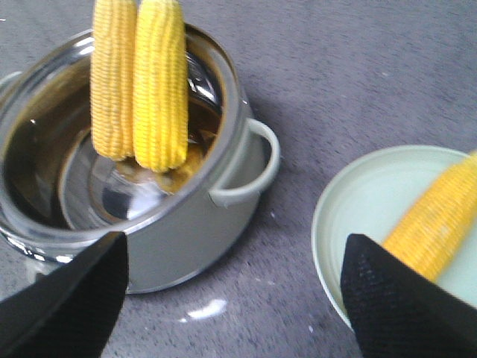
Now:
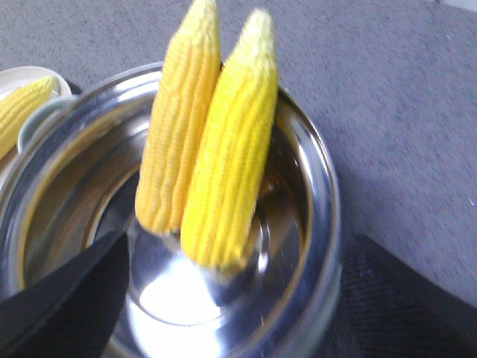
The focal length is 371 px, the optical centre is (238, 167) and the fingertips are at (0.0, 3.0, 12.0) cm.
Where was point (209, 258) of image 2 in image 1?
[160, 159]
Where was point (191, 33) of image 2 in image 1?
out of view
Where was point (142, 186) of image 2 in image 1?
[95, 118]
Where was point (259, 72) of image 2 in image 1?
[165, 4]
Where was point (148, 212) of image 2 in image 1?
[105, 139]
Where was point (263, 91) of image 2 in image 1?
[171, 18]
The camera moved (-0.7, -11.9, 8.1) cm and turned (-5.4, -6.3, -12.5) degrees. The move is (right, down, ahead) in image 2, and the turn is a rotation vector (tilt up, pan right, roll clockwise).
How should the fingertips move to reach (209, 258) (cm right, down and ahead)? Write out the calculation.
In image 1: (160, 159)
Lens distortion: small
Without the rotation = (160, 159) rotated by (5.4, 6.3, 12.5) degrees = (208, 112)
Shift in y = 112 - 258 = -146 px
Pixels from centre = 112 - 167 = -55 px
Depth = (focal length × move down - pixels from centre × move ahead) / shift = (371 × (-11.9) - (-55) × 8.1) / (-146) = (-4414.9 - (-445.5)) / (-146) = -3969.4 / (-146) = 27.2 cm
Right of the camera = (x - centre x) × depth / focal length = (209 - 238) × 27.2 / 371 = -2.1 cm
Down from the camera = (y - centre y) × depth / focal length = (258 - 167) × 27.2 / 371 = 6.7 cm
Offset = (right, down, depth) - fingertips = (-2.1, 6.7, 27.2) - (0.0, 3.0, 12.0) = (-2.1, 3.7, 15.2) cm
Would the fingertips close on that exact spot? no
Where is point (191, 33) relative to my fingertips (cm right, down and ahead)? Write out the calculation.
In image 1: out of view, so can't triangulate
Depth ≈ 25.1 cm
Right of the camera = (x - centre x) × depth / focal length = (191 - 238) × 25.1 / 371 = -3.2 cm
Down from the camera = (y - centre y) × depth / focal length = (33 - 167) × 25.1 / 371 = -9.1 cm
Offset = (right, down, depth) - fingertips = (-3.2, -9.1, 25.1) - (0.0, 3.0, 12.0) = (-3.2, -12.1, 13.1) cm
Would the fingertips close on that exact spot? no
